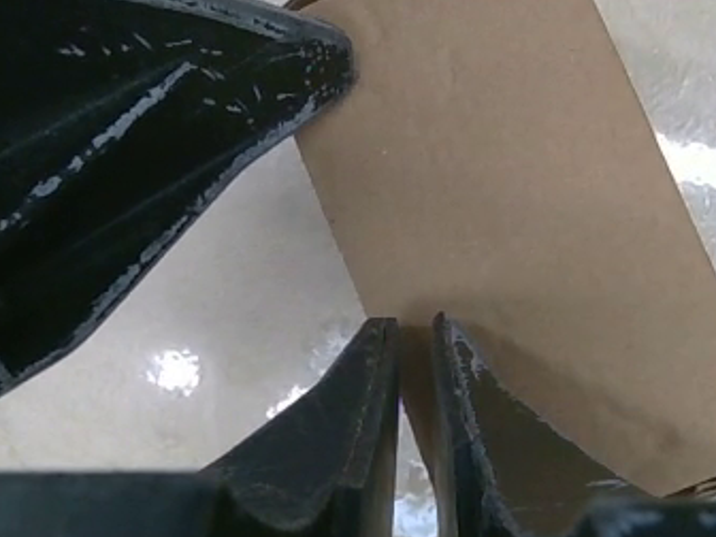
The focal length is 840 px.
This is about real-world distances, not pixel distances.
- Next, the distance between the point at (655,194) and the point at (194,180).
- Roughly 78 mm in a straight line.
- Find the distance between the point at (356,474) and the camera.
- The depth is 84 mm.
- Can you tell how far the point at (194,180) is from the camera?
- Maybe 139 mm.
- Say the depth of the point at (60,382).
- Depth: 295 mm.
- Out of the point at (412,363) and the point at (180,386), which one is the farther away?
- I think the point at (180,386).
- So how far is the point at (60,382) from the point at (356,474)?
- Just about 235 mm.
